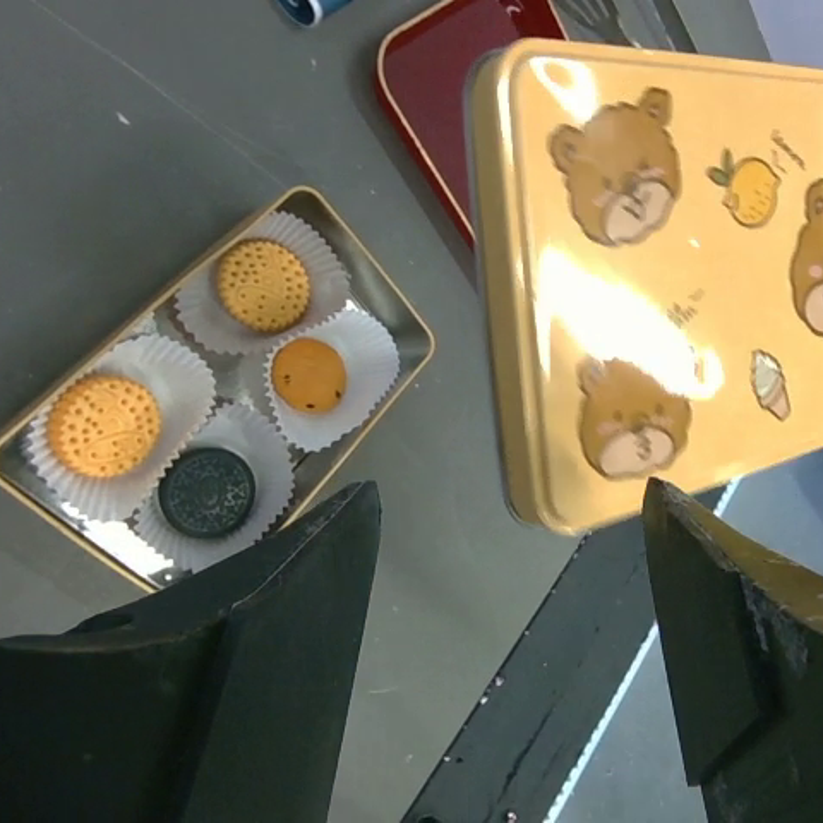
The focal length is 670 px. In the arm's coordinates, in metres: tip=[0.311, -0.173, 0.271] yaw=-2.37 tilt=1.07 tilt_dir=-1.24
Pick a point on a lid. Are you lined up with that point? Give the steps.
Lid: pixel (684, 215)
Where the gripper would land if lowered vertically: (225, 466)
Error right in the picture ≈ 0.045 m
Error up in the picture ≈ 0.069 m
Picture right, in the arm's axes = (cos(yaw), sin(yaw)) = (cos(-2.37), sin(-2.37)) = (-0.717, -0.697)
Picture up, in the arm's axes = (-sin(yaw), cos(yaw)) = (0.697, -0.717)
Move = error right × picture right + error up × picture up = 0.045 × (-0.717, -0.697) + 0.069 × (0.697, -0.717) = (0.016, -0.081) m
Target = tip + move = (0.311, -0.173) + (0.016, -0.081) = (0.327, -0.254) m
Distance to move = √(0.016² + (-0.081)²) = 0.083 m
Lined up (within 0.02 m)? 0.083 ≥ 0.02, so no
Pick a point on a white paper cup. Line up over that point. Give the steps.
White paper cup: pixel (165, 367)
Where the gripper would land if lowered vertically: (225, 466)
Error right in the picture ≈ -0.030 m
Error up in the picture ≈ 0.048 m
Picture right, in the arm's axes = (cos(yaw), sin(yaw)) = (cos(-2.37), sin(-2.37)) = (-0.717, -0.697)
Picture up, in the arm's axes = (-sin(yaw), cos(yaw)) = (0.697, -0.717)
Move = error right × picture right + error up × picture up = -0.030 × (-0.717, -0.697) + 0.048 × (0.697, -0.717) = (0.055, -0.014) m
Target = tip + move = (0.311, -0.173) + (0.055, -0.014) = (0.366, -0.187) m
Distance to move = √(0.055² + (-0.014)²) = 0.057 m
Lined up to begin with (within 0.02 m)? 0.057 ≥ 0.02, so no
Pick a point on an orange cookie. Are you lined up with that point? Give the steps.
Orange cookie: pixel (105, 420)
Where the gripper would land if lowered vertically: (225, 466)
Error right in the picture ≈ -0.055 m
Error up in the picture ≈ 0.022 m
Picture right, in the arm's axes = (cos(yaw), sin(yaw)) = (cos(-2.37), sin(-2.37)) = (-0.717, -0.697)
Picture up, in the arm's axes = (-sin(yaw), cos(yaw)) = (0.697, -0.717)
Move = error right × picture right + error up × picture up = -0.055 × (-0.717, -0.697) + 0.022 × (0.697, -0.717) = (0.055, 0.023) m
Target = tip + move = (0.311, -0.173) + (0.055, 0.023) = (0.366, -0.150) m
Distance to move = √(0.055² + 0.023²) = 0.060 m
Lined up (within 0.02 m)? 0.060 ≥ 0.02, so no
